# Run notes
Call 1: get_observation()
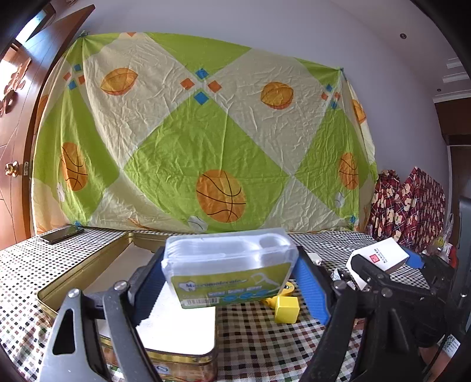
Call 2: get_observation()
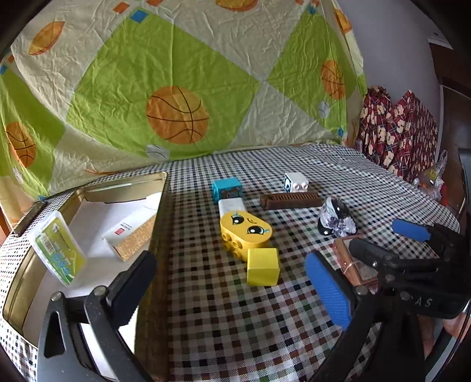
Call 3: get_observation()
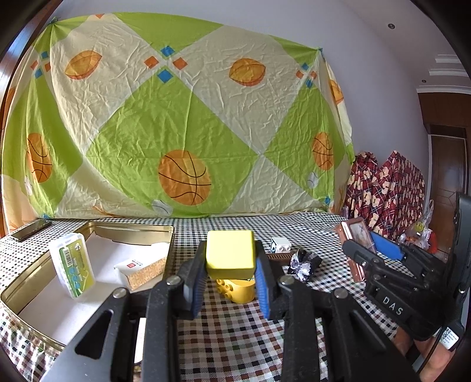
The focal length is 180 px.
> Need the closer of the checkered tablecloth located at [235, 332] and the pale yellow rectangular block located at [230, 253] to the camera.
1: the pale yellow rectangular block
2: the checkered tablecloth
1
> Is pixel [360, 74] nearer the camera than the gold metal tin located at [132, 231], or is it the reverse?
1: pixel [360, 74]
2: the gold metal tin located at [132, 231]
2
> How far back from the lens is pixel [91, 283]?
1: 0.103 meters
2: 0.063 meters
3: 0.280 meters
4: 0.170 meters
4
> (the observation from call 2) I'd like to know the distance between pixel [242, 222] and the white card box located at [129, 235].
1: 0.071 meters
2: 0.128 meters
2
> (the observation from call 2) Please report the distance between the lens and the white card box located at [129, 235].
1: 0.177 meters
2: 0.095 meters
1
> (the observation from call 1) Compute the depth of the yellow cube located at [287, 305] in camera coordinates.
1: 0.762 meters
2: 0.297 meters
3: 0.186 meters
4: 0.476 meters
3
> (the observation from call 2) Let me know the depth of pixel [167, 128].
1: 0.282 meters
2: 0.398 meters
2
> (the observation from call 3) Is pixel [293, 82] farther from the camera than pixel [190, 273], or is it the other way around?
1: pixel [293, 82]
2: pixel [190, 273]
1
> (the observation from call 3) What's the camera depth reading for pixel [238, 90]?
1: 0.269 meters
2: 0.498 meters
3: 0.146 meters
2
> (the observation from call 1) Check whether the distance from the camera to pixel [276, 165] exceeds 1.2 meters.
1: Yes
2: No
2
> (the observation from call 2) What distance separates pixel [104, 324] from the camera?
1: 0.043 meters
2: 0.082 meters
1
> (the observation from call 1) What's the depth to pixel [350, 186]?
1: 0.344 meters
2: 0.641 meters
2
